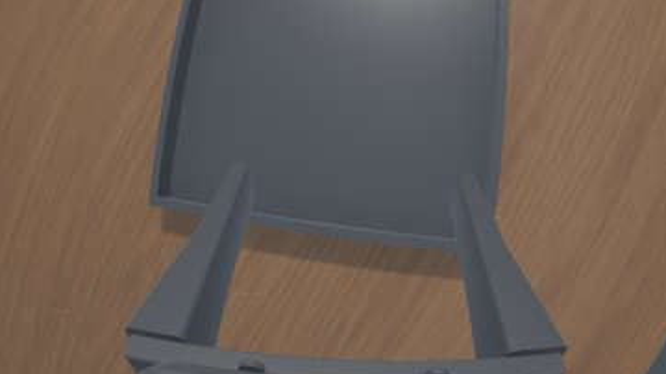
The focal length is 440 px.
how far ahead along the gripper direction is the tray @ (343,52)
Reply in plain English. 12.8cm along the approach axis.
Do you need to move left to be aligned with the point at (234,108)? Yes
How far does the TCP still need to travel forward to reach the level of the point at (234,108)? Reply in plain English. Approx. 11.4cm.
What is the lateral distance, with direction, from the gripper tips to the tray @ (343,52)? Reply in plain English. It's 0.9cm left.
